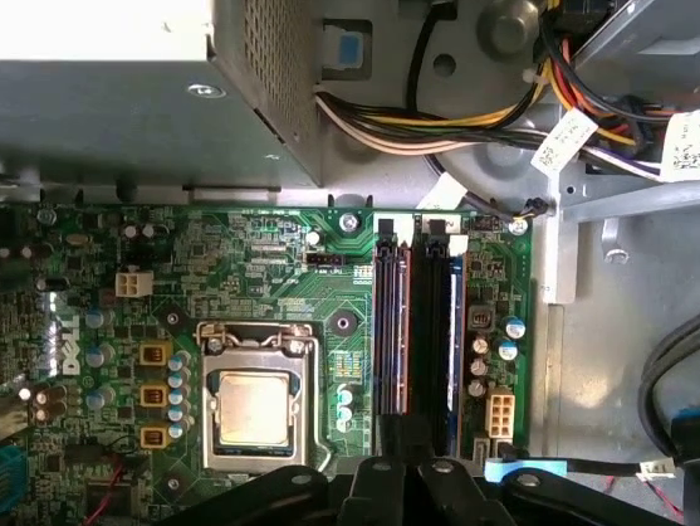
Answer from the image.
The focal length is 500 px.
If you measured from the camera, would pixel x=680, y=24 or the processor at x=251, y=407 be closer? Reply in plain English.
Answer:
Pixel x=680, y=24.
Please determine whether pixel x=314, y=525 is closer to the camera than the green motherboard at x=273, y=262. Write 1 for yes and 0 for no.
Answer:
1
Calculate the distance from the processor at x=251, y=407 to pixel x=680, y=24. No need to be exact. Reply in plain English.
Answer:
About 8 in, straight-line.
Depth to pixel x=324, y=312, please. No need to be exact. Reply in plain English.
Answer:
Maybe 8 in.
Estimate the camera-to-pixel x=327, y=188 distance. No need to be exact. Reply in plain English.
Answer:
Roughly 9 in.
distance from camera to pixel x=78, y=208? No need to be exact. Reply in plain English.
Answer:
The depth is 9 in.
